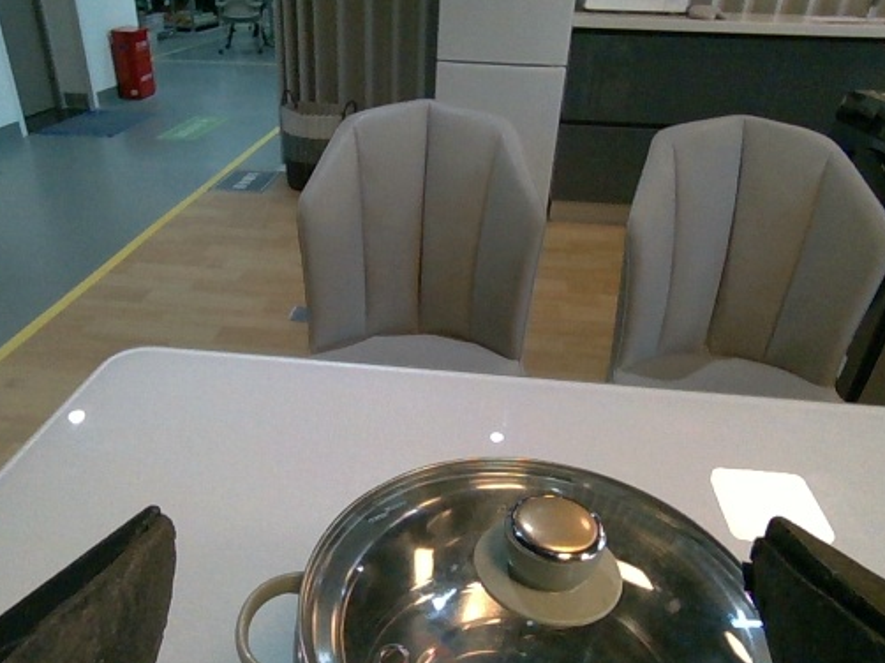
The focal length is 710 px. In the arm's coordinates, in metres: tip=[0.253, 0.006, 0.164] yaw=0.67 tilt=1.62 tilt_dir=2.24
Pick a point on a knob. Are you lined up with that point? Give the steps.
Knob: at (556, 533)
Where the gripper would land if lowered vertically: below the image
Gap right in the image ~ 0.071 m
Gap up in the image ~ 0.175 m
Image right, in the arm's axes = (cos(yaw), sin(yaw)) = (cos(0.67), sin(0.67)) = (0.784, 0.621)
Image up, in the arm's axes = (-sin(yaw), cos(yaw)) = (-0.621, 0.784)
Move = gap right * image right + gap up * image up = 0.071 * (0.784, 0.621) + 0.175 * (-0.621, 0.784) = (-0.053, 0.181) m
New position = tip + move = (0.253, 0.006) + (-0.053, 0.181) = (0.200, 0.187) m
Distance to move = sqrt((-0.053)**2 + 0.181**2) = 0.189 m
Lined up (within 0.02 m)? 0.189 >= 0.02, so no
